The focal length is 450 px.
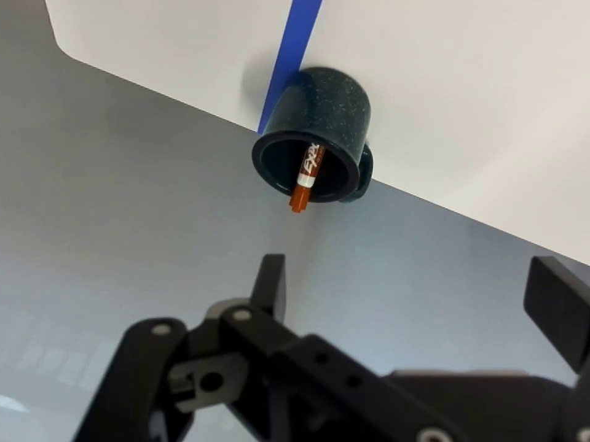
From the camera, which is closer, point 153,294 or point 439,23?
point 439,23

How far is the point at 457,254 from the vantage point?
129.9cm

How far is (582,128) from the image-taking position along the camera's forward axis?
39.7 centimetres

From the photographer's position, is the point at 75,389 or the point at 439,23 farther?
the point at 75,389

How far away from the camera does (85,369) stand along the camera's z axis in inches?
39.08

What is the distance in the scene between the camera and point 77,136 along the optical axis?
117.9 cm

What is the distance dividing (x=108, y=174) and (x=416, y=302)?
0.869m

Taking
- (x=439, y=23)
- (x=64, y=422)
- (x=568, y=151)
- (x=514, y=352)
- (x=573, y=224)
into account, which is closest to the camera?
(x=439, y=23)

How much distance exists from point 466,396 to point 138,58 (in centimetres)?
48.5

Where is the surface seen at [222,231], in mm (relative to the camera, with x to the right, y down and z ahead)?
(-185, 28, 1169)

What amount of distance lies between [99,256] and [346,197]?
0.821 metres

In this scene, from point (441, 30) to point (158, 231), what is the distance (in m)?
0.912

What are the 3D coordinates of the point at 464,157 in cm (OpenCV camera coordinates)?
(17.9, -6.7, 46.6)

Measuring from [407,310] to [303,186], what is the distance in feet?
2.790

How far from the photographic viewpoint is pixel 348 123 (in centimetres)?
41.3

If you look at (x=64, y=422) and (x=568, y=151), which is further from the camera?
(x=64, y=422)

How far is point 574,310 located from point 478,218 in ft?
1.466

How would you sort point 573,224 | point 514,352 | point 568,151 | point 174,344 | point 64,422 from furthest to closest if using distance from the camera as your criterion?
1. point 514,352
2. point 64,422
3. point 573,224
4. point 568,151
5. point 174,344

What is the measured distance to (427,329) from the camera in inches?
47.02

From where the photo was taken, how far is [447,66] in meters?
0.385

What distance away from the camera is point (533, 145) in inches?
16.88

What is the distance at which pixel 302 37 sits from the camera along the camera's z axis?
15.88 inches

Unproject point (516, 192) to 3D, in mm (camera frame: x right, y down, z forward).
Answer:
(246, -32, 488)
